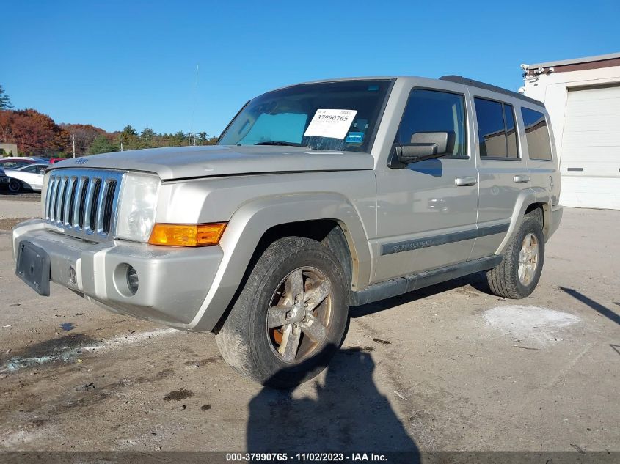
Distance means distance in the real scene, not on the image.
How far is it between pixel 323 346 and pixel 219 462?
3.44 feet

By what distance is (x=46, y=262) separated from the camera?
117 inches

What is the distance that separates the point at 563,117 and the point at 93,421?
61.5 feet

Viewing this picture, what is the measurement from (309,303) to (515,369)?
1.54m

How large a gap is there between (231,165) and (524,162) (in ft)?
11.5

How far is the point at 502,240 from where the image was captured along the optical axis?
4867mm

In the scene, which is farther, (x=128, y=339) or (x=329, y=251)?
(x=128, y=339)

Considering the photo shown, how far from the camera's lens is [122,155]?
3123mm

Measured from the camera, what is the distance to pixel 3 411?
2.72 metres

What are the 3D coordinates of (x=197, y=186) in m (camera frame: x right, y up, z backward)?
(-0.57, 0.23, -2.58)

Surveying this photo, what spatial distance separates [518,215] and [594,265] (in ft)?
10.8

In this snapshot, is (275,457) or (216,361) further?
(216,361)

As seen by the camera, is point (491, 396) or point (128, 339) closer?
point (491, 396)

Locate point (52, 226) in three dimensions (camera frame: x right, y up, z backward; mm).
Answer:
(-1717, 34, -3418)

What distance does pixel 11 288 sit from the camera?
5.22 meters

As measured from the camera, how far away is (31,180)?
2008 centimetres

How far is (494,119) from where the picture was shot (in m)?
4.75

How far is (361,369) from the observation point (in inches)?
135

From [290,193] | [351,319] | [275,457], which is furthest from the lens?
[351,319]

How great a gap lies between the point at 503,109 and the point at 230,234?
3468 millimetres

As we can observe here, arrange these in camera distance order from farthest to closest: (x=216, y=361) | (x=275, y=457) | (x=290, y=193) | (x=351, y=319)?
(x=351, y=319), (x=216, y=361), (x=290, y=193), (x=275, y=457)

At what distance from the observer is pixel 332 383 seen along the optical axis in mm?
3199

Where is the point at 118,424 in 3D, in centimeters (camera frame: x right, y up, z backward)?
(-98, -99, -262)
